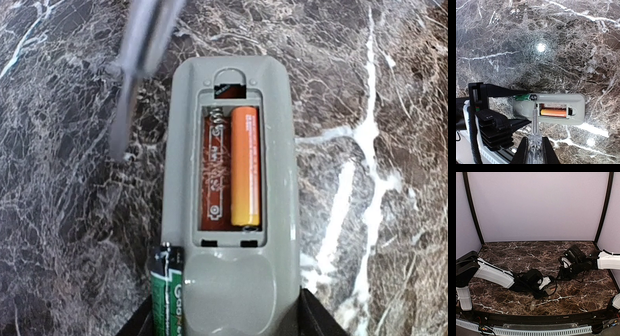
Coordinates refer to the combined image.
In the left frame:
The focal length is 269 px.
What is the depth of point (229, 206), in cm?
9.0
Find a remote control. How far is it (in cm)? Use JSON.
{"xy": [233, 287], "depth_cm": 7.8}
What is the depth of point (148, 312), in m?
0.08
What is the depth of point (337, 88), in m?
0.12
